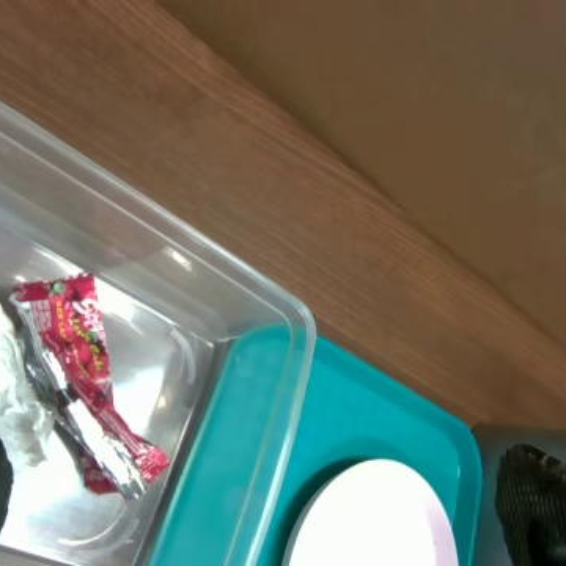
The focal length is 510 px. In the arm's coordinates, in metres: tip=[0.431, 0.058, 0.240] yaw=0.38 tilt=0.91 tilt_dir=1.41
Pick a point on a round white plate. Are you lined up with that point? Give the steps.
Round white plate: pixel (371, 521)
Spot straight below the gripper: (20, 440)
Gap right in the picture ≈ 0.277 m
Gap up in the picture ≈ -0.062 m
Picture right, in the arm's axes = (cos(yaw), sin(yaw)) = (cos(0.38), sin(0.38)) = (0.929, 0.371)
Picture up, in the arm's axes = (-sin(yaw), cos(yaw)) = (-0.371, 0.929)
Move = gap right × picture right + gap up × picture up = 0.277 × (0.929, 0.371) + (-0.062) × (-0.371, 0.929) = (0.280, 0.045) m
Target = tip + move = (0.431, 0.058) + (0.280, 0.045) = (0.711, 0.103) m
Length of the move = √(0.280² + 0.045²) = 0.284 m
Lined up (within 0.02 m)? 0.284 ≥ 0.02, so no
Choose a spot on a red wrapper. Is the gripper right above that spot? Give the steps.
Red wrapper: pixel (60, 299)
Spot straight below the gripper: (20, 440)
Gap right in the picture ≈ 0.010 m
Gap up in the picture ≈ 0.078 m
Picture right, in the arm's axes = (cos(yaw), sin(yaw)) = (cos(0.38), sin(0.38)) = (0.929, 0.371)
Picture up, in the arm's axes = (-sin(yaw), cos(yaw)) = (-0.371, 0.929)
Move = gap right × picture right + gap up × picture up = 0.010 × (0.929, 0.371) + 0.078 × (-0.371, 0.929) = (-0.020, 0.076) m
Target = tip + move = (0.431, 0.058) + (-0.020, 0.076) = (0.411, 0.134) m
Length of the move = √((-0.020)² + 0.076²) = 0.079 m
Lined up (within 0.02 m)? 0.079 ≥ 0.02, so no
